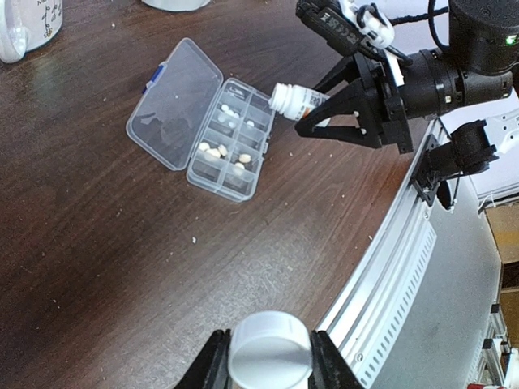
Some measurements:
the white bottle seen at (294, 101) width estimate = 4.0cm
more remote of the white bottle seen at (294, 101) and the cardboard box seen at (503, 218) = the cardboard box
